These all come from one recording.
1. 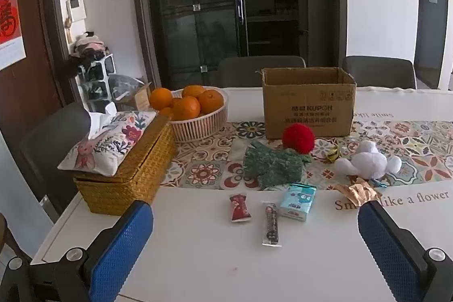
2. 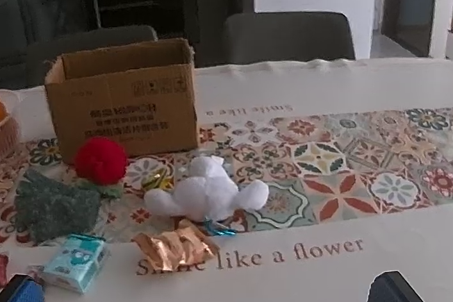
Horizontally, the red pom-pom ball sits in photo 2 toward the left.
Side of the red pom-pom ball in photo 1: right.
